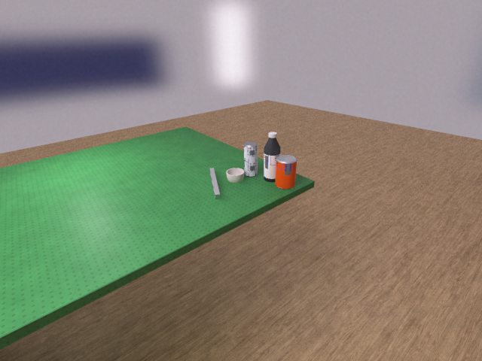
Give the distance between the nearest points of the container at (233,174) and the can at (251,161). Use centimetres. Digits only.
1
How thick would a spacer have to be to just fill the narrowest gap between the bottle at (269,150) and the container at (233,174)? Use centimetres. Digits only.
8
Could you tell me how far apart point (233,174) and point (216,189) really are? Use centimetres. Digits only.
15
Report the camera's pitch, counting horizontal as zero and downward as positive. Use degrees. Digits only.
28
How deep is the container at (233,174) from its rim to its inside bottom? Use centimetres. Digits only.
3
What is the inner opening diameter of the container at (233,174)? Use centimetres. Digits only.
6
